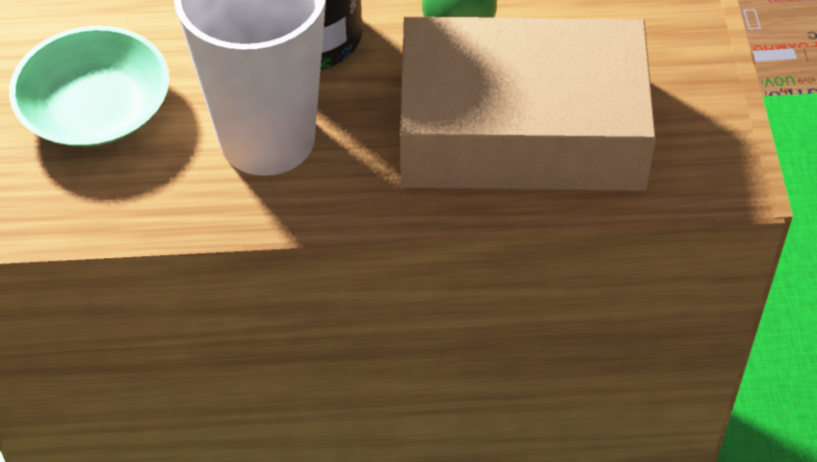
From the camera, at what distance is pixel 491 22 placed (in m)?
0.86

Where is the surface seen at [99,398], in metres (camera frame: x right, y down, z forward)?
(-0.179, 0.098, 0.932)

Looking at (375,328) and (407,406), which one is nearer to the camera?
(375,328)

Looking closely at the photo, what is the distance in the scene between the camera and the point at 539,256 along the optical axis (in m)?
0.84

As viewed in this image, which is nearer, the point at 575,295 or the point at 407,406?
the point at 575,295

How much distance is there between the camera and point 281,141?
2.723ft

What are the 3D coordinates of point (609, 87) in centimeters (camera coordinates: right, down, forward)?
(10.4, -7.5, 83.1)

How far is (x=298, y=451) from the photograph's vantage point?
997mm

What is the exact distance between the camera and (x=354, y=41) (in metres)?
0.89

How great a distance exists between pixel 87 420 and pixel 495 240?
0.937ft

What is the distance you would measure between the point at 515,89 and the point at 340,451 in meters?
0.29

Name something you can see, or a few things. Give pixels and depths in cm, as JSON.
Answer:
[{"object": "box", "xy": [525, 104], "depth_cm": 82.4}]

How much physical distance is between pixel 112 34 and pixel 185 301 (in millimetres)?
158

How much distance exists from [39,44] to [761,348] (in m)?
0.69

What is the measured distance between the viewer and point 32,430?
956 mm

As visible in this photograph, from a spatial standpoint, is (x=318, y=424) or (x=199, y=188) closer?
(x=199, y=188)

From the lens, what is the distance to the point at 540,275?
858mm

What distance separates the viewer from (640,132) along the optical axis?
0.81 m
